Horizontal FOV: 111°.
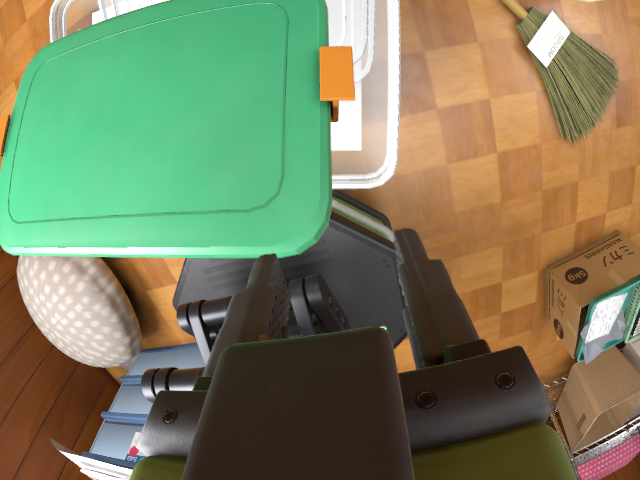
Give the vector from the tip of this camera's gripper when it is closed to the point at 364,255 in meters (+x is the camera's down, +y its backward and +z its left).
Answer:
(0.017, -0.464, -0.075)

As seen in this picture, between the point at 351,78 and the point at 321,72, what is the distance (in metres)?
0.023

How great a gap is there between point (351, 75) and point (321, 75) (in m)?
0.023

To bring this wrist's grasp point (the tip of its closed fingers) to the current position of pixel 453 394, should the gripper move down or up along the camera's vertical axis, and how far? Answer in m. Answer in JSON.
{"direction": "down", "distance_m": 0.019}

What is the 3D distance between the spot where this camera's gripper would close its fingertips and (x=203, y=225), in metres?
0.124

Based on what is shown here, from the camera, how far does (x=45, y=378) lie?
0.921m

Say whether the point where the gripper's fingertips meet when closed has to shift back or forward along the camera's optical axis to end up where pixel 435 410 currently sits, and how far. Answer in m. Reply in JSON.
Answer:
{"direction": "back", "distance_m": 0.100}

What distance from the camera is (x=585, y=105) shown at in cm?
63.5

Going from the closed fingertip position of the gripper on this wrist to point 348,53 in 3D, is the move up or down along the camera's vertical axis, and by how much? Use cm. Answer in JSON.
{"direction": "up", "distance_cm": 15.9}

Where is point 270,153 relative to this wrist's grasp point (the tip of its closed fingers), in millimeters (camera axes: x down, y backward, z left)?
(-76, -77, 45)

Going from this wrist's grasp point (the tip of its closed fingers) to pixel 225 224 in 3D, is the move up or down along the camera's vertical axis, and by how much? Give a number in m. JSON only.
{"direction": "up", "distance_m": 0.024}

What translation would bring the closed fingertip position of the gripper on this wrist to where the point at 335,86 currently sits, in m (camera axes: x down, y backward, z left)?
(-0.128, -0.072, -0.002)

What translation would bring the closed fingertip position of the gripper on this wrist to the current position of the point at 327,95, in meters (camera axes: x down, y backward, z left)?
(-0.120, -0.072, 0.004)

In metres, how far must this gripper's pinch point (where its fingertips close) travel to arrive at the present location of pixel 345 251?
0.462

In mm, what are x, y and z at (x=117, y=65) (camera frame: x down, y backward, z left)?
(-169, -246, 196)

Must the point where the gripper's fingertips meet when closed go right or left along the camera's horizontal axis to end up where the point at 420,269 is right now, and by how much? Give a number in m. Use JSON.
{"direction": "right", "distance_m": 0.027}

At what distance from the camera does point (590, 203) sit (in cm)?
79.3

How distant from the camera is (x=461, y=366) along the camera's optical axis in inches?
2.57

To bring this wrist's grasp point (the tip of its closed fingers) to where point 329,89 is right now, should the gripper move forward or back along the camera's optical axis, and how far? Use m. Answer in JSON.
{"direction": "forward", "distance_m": 0.072}

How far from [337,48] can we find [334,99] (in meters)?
0.047
